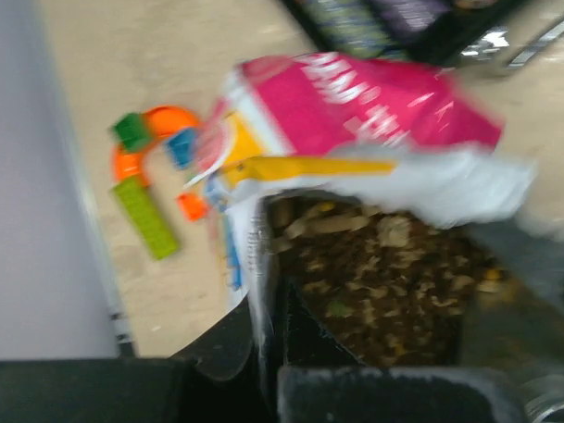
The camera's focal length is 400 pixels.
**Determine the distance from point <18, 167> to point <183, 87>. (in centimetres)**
22.9 cm

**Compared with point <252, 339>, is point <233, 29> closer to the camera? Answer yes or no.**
No

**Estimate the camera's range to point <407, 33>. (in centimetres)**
29.9 cm

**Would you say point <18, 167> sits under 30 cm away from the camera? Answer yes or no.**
No

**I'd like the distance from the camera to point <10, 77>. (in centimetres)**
49.1 cm

